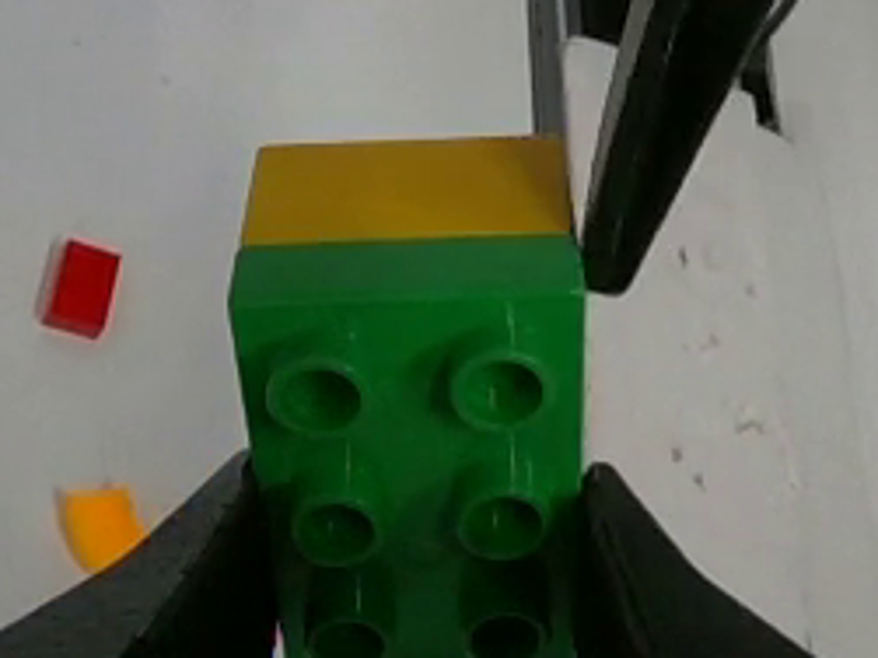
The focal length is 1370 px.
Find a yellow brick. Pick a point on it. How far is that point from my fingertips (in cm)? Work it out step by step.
Where the fingertips would meet: pixel (426, 486), depth ≈ 14.9 cm
Yellow brick: pixel (358, 190), depth ≈ 13.3 cm
Ahead = object depth - fingertip depth = 13.3 - 14.9 = -1.6 cm
Right of the fingertips ≈ -0.6 cm
Down from the fingertips ≈ -3.1 cm
Straight-line distance = √(ahead² + right² + down²) = √((-1.6)² + (-0.6)² + (-3.1)²) = 3.5 cm
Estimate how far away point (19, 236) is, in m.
0.386
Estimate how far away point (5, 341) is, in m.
0.373
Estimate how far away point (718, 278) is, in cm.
51.6
